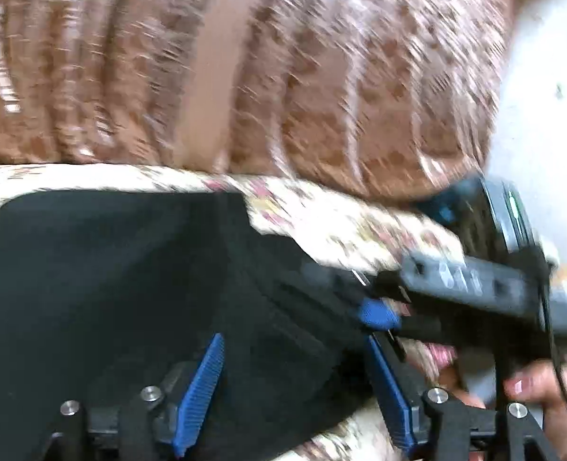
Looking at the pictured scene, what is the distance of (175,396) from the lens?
0.243 feet

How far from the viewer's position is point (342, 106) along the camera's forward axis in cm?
66.2

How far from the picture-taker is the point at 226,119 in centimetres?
54.5

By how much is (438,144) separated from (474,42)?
0.410 meters

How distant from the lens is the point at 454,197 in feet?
3.037

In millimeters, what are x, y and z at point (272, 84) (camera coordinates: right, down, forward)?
(-26, -322, 585)

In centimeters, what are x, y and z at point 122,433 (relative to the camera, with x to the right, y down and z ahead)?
(-4.3, 5.1, 5.3)

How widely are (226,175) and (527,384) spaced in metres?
0.595

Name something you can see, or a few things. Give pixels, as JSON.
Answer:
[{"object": "black pants", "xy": [97, 308]}]

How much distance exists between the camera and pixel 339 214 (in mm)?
637

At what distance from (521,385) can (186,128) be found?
61.5 cm

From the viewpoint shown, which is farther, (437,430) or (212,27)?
(212,27)

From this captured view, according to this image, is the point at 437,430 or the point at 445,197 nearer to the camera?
the point at 437,430

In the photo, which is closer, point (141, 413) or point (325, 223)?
point (141, 413)

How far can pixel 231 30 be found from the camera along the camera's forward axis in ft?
1.430

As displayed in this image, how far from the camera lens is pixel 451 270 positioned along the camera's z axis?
131 millimetres

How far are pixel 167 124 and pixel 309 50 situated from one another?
1.207ft

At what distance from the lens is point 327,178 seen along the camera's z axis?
0.811 m
